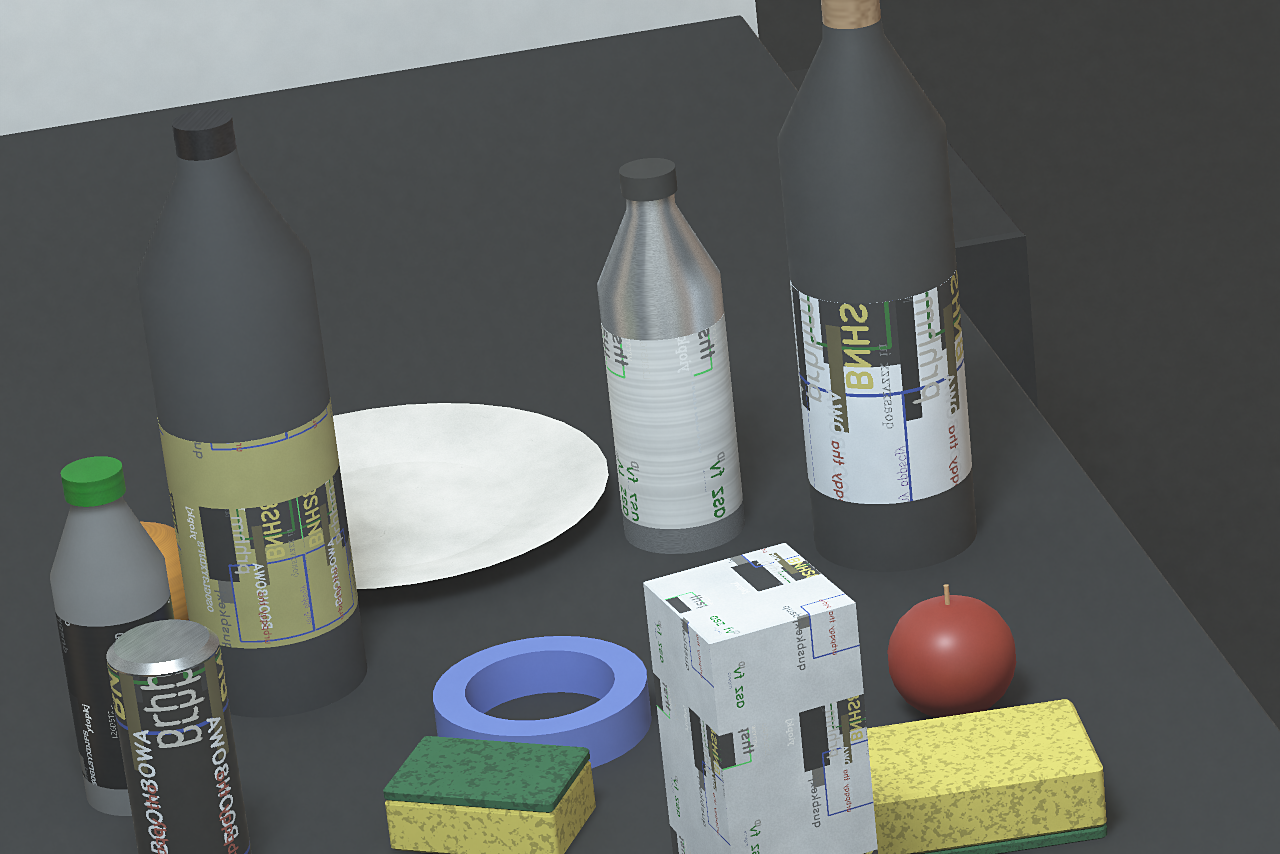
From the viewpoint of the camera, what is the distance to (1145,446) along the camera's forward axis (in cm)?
478.9

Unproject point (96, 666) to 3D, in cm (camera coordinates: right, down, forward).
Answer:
(-26.5, 11.7, 224.7)

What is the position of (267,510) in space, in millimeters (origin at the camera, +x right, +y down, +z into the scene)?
(-187, 42, 2317)

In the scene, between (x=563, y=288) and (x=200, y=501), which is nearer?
(x=200, y=501)

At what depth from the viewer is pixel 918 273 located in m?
2.384

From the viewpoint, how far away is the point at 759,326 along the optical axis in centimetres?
277.2

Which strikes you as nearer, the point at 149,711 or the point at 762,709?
the point at 762,709

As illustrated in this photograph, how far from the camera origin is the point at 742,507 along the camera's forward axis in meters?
2.512

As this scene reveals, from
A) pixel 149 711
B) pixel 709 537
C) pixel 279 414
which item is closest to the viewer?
pixel 149 711

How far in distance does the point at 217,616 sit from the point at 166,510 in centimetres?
27.4

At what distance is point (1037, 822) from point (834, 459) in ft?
1.098

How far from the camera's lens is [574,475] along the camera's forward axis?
256.7cm

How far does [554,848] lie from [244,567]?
24.8 cm

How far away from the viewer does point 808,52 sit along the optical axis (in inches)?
236.73

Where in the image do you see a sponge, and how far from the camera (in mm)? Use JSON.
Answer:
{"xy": [986, 782], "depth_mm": 2145}

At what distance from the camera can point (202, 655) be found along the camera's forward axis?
213.7cm

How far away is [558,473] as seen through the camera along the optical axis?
8.454 feet

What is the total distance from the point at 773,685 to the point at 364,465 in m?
0.707
